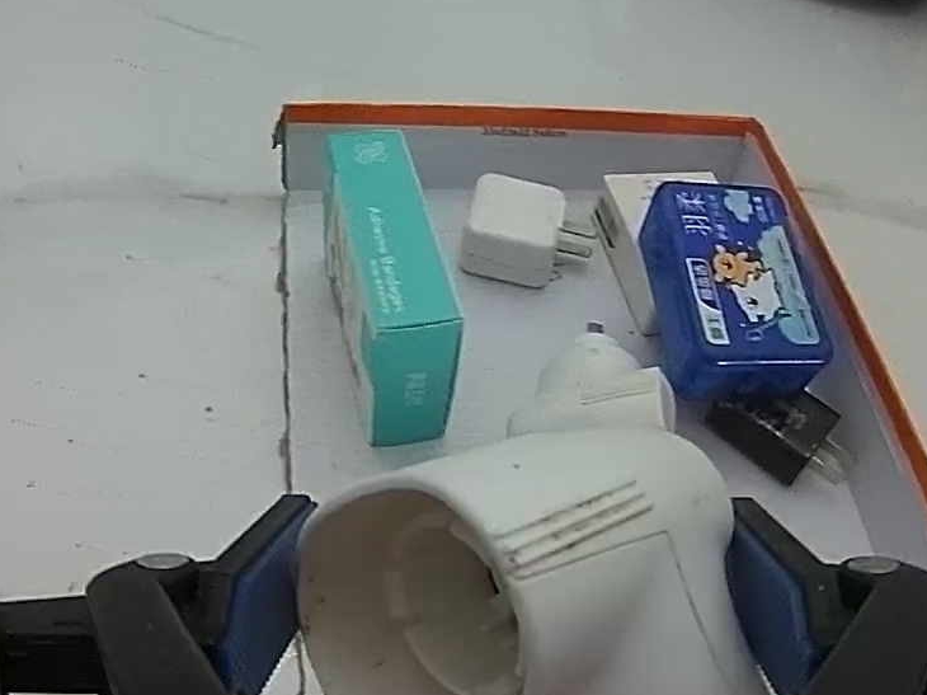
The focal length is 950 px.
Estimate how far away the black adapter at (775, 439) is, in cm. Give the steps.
Physical span ≈ 3.5 cm
Endpoints: (771, 394), (779, 481)
Span in the image = √((779 − 771)² + (481 − 394)²) = 87 px
Depth = focal length × physical span / span in the image = 950 × 3.5 / 87 = 38.2 cm
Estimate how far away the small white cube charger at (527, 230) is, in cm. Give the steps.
Physical span ≈ 4.6 cm
Endpoints: (515, 286), (539, 183)
Span in the image = √((539 − 515)² + (286 − 183)²) = 106 px
Depth = focal length × physical span / span in the image = 950 × 4.6 / 106 = 41.2 cm
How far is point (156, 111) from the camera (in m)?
0.46
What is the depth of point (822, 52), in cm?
61.0
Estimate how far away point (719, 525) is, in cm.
12.4
